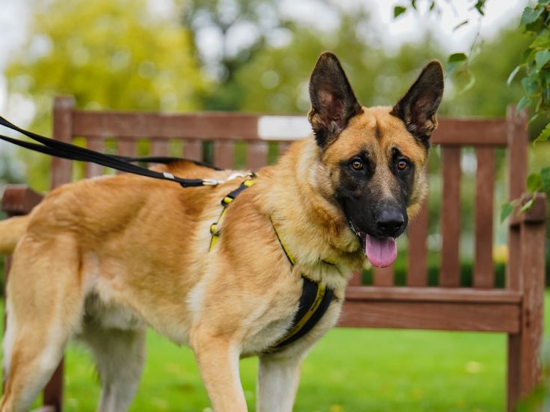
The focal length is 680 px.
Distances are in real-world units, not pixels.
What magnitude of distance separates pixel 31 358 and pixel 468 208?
2241cm

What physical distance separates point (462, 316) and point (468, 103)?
2699cm

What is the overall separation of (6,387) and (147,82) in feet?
65.7

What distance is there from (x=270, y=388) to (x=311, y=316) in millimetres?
506

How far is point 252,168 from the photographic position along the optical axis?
14.6 feet

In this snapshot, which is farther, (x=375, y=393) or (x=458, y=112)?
(x=458, y=112)

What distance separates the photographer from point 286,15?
3844cm

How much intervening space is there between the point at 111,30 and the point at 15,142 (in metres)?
20.4

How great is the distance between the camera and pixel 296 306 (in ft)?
9.03

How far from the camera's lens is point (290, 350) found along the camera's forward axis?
300cm

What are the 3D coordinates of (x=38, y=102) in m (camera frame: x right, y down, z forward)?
(-7.60, -3.32, 21.79)

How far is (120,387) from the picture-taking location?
3.54m

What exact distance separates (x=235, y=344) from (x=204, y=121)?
2.05m

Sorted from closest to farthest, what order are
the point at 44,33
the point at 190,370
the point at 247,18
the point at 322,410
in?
the point at 322,410 < the point at 190,370 < the point at 44,33 < the point at 247,18

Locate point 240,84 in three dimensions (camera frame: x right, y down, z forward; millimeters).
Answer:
(-1846, -6474, 36177)

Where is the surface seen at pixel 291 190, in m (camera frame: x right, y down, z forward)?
(0.07, -0.07, 2.88)

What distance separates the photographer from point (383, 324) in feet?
12.5

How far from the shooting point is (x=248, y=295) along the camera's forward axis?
2.75 metres

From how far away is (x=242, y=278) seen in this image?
9.17 ft

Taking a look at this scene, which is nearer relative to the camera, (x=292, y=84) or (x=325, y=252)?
(x=325, y=252)

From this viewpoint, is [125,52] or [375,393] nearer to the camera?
[375,393]

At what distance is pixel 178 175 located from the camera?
3.47 meters

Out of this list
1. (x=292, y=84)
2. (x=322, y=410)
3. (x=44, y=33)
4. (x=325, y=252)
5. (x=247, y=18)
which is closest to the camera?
(x=325, y=252)
